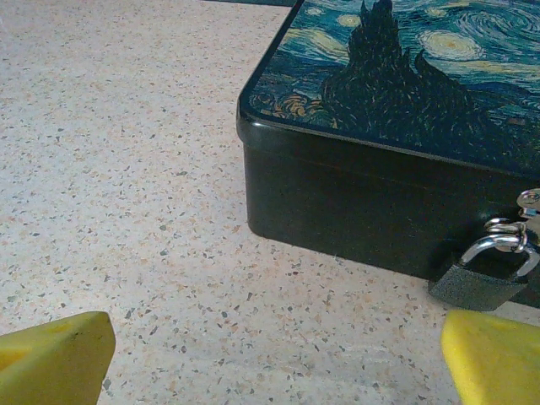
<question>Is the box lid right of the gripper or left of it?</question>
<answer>right</answer>
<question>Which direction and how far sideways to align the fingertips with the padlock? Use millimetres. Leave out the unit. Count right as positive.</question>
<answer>90</answer>
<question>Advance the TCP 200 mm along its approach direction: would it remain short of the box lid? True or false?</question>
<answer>false</answer>
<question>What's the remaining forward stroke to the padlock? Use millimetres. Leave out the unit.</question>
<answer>52</answer>
